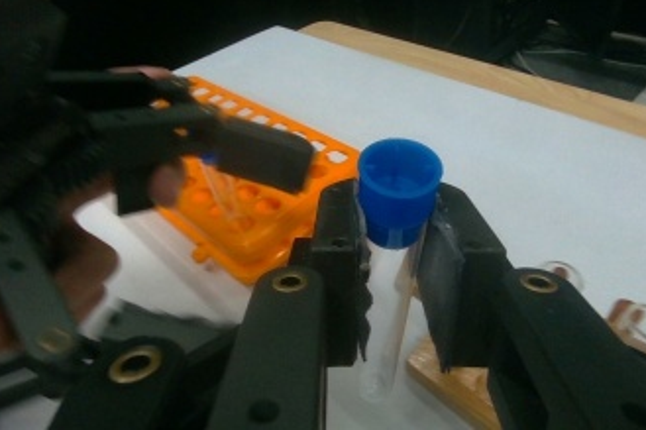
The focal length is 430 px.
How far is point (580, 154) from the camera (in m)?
0.370
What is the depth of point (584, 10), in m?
1.619
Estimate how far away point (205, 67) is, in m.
0.568
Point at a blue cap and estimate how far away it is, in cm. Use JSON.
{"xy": [385, 201], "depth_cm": 7.5}
